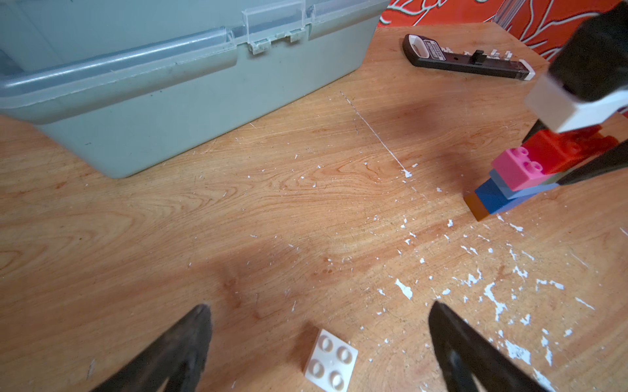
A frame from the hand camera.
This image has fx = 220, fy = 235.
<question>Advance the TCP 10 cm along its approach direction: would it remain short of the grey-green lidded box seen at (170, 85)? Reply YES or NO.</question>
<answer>YES</answer>
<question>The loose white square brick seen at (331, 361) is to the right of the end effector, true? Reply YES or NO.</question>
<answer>YES</answer>
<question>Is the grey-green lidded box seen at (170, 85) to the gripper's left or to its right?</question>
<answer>Pretty sure it's left.</answer>
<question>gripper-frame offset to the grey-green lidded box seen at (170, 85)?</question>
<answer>It's 12.9 cm left, 7.7 cm up and 14.9 cm forward.</answer>
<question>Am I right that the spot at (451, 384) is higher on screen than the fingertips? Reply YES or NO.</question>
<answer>NO.</answer>
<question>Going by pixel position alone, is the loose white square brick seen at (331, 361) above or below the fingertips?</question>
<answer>The loose white square brick seen at (331, 361) appears below the fingertips in the photo.</answer>
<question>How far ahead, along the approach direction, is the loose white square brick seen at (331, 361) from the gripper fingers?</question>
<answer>About 3.1 cm, forward only.</answer>
